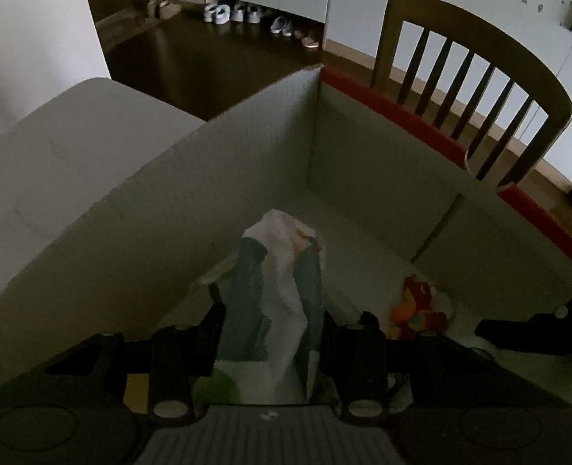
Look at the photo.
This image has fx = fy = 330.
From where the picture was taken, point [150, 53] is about 171.5 centimetres away.
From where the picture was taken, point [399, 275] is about 22.0 centimetres away.
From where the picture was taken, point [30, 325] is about 10.4 centimetres away.
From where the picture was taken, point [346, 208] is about 23.4 centimetres away.
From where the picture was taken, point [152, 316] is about 18.1 centimetres away.
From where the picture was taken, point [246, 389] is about 9.0 centimetres away.
